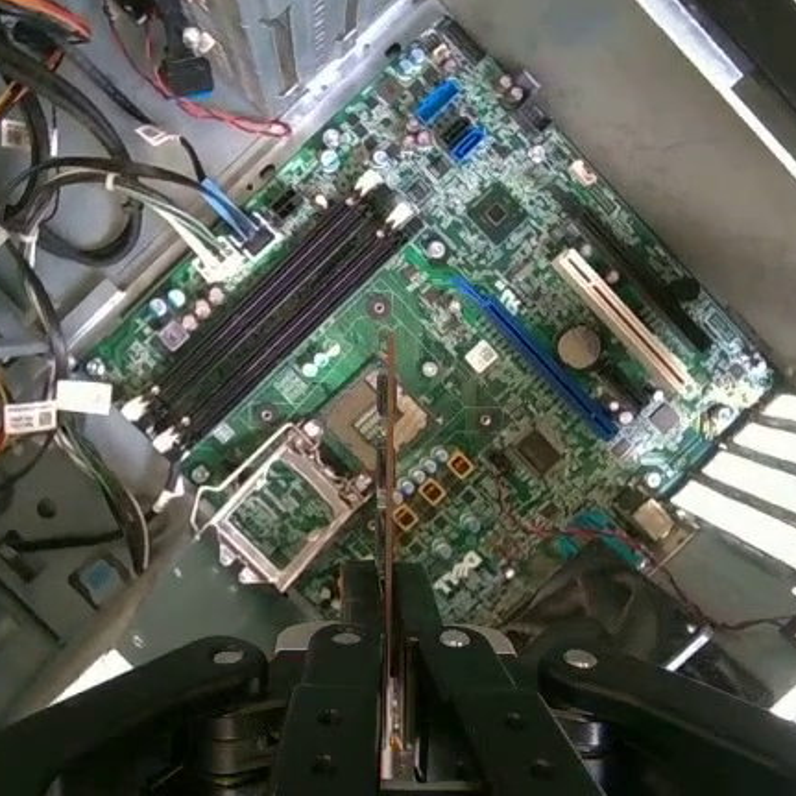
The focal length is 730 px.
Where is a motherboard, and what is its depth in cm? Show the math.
Location: (575, 372)
Opposite edges: (242, 576), (625, 204)
Size in the image = sqrt((625 - 242)^2 + (576 - 204)^2) = 534 px
Physical size: about 25.2 cm
Distance = focal length * physical size / size in the image = 730 * 25.2 / 534 = 34.4 cm
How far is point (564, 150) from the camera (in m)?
0.346
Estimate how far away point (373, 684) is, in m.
0.099
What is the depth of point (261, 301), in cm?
34.2
